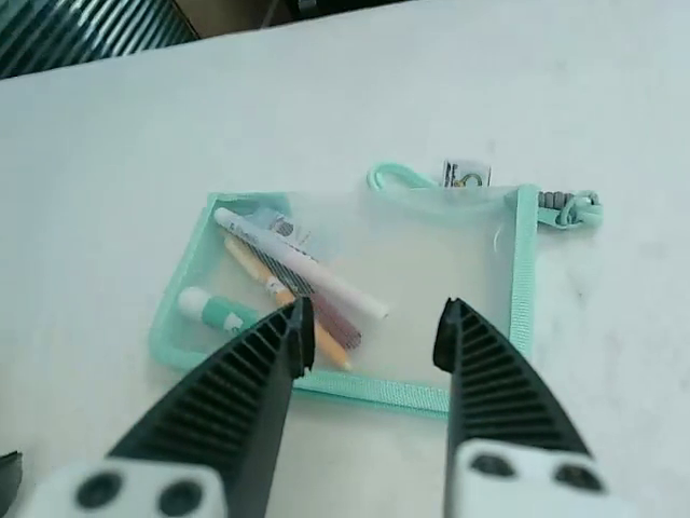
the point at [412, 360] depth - 27.3 cm
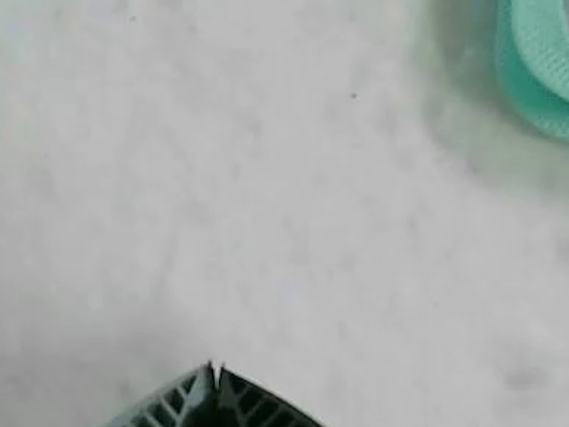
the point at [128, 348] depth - 16.5 cm
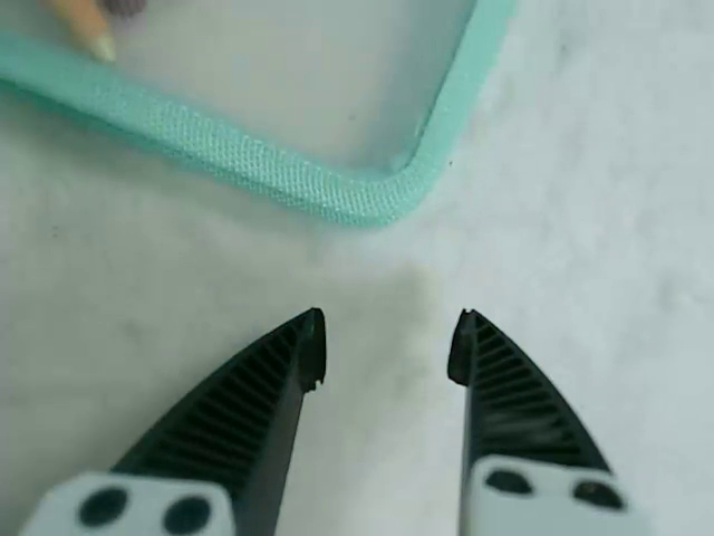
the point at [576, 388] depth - 17.4 cm
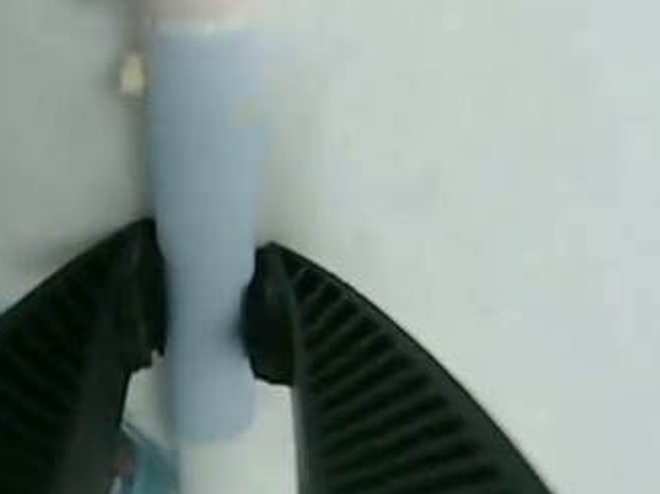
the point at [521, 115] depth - 14.1 cm
